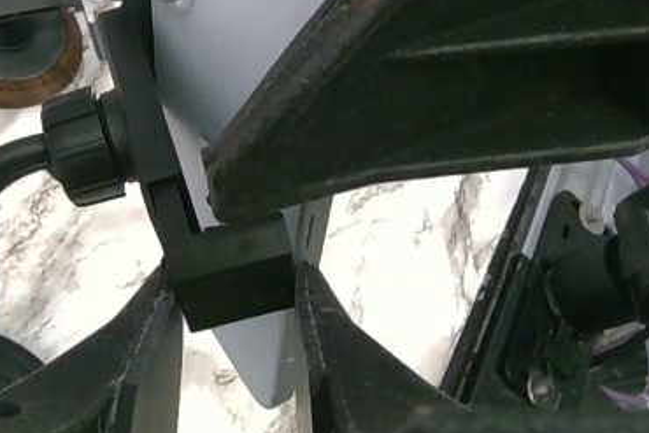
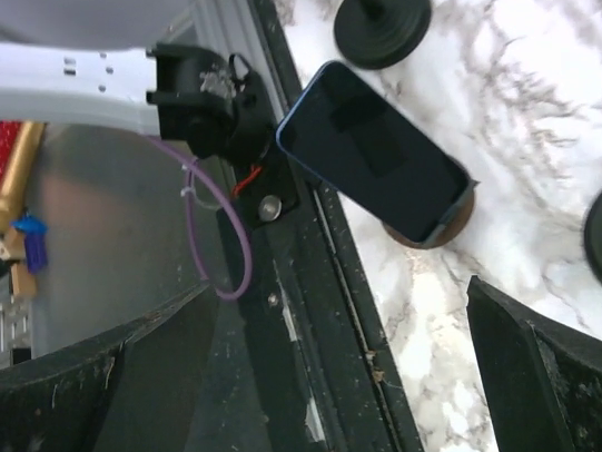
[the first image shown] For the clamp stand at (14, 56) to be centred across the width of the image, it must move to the right.
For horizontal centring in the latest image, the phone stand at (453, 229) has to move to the left.
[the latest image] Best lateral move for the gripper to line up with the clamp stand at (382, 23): right.
